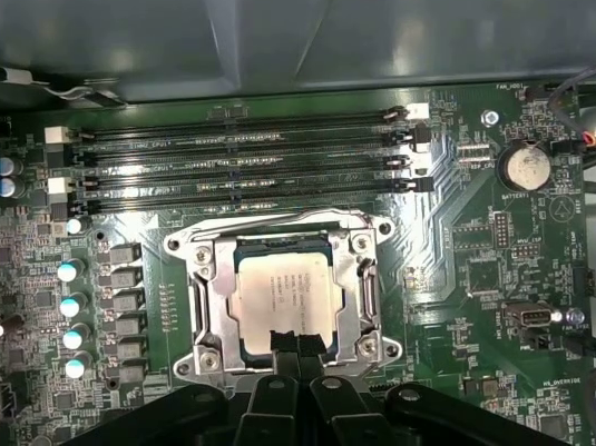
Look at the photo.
width of the coin battery in cm? Answer: 2.3 cm
What is the depth value of the cpu in cm? Answer: 19.2 cm
In three-dimensional space, how far apart are the metal-framed socket at column 206, row 297 and the coin battery at column 526, row 165 in cm? Answer: 15.5 cm
Depth reading at the coin battery in cm? Answer: 19.8 cm
